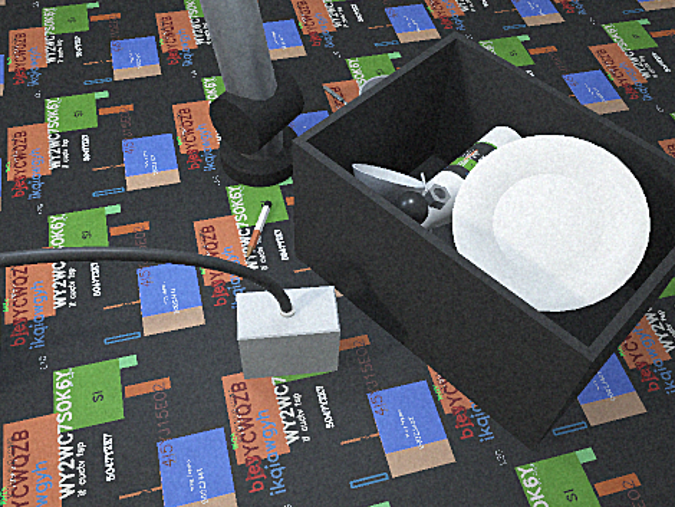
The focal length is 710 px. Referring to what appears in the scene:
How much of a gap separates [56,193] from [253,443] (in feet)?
1.594

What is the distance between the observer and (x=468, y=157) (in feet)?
2.923

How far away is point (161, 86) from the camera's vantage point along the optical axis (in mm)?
1186

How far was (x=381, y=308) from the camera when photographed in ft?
2.927

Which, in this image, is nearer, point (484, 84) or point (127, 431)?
point (127, 431)

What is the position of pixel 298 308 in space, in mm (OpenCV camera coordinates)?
(-45, 63, 819)

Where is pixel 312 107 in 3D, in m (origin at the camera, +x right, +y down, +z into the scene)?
(-0.041, -0.241, 1.169)

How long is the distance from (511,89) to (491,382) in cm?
38.1

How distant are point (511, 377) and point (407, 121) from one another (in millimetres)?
388

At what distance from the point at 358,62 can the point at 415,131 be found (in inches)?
11.40

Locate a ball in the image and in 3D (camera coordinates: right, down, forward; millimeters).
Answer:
(412, 206), at (86, -54, 805)

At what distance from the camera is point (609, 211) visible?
786mm

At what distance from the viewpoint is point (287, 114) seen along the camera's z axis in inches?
39.33

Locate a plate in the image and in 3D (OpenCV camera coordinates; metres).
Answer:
(553, 220), at (0.244, -0.037, 0.799)

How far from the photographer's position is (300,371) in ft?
2.857

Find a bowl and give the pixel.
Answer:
[382,185]

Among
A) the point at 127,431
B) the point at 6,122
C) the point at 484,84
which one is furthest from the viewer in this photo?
the point at 6,122

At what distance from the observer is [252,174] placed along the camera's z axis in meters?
1.033

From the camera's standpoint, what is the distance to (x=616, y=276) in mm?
754
